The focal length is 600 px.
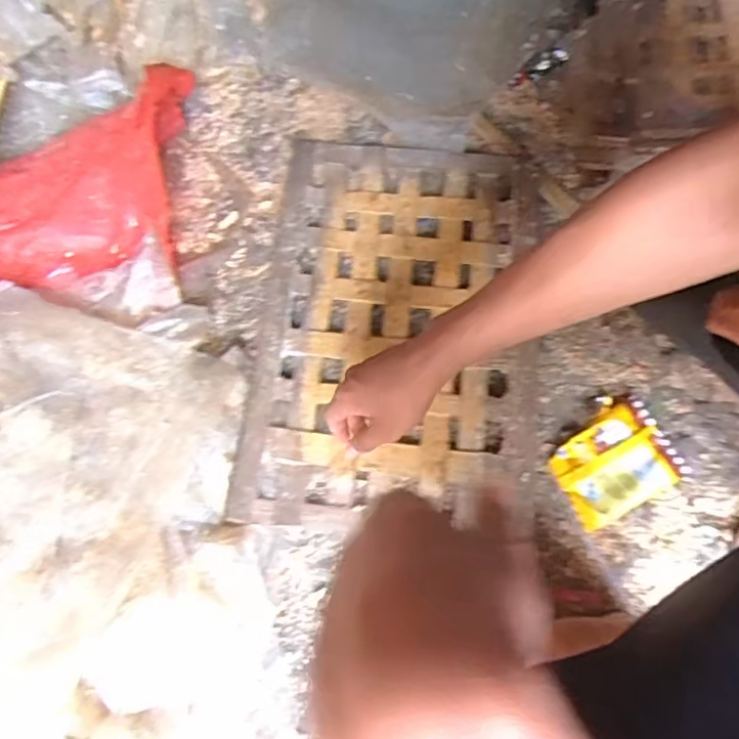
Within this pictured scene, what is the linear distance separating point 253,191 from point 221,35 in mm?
251

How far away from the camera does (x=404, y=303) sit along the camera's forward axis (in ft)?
2.471

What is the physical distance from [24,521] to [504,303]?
1.690 feet

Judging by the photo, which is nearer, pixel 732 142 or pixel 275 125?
pixel 732 142

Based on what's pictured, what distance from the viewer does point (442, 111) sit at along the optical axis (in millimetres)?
833

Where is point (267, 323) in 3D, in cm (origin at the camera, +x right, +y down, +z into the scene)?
(-12.3, -5.5, 72.6)

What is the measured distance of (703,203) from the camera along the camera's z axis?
12.37 inches

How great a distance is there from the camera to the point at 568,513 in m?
0.673

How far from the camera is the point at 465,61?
899 mm

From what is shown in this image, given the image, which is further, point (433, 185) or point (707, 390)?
point (433, 185)

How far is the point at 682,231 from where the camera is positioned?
33.1 cm

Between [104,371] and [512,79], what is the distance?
706 millimetres

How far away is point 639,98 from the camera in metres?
0.718

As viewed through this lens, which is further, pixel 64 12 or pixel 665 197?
pixel 64 12

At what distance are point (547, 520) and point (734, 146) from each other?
47.2 cm

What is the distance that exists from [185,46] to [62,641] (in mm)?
769

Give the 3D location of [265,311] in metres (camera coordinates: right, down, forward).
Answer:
(-0.127, -0.071, 0.734)

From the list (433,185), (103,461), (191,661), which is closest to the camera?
(191,661)

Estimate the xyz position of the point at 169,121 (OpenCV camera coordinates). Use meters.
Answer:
(-0.280, -0.347, 0.838)

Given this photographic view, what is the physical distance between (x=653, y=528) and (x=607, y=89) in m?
0.519

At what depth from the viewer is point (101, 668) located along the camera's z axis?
54.2 cm

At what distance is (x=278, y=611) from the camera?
0.619 m

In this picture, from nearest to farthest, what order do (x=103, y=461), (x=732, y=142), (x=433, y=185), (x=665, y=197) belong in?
1. (x=732, y=142)
2. (x=665, y=197)
3. (x=103, y=461)
4. (x=433, y=185)
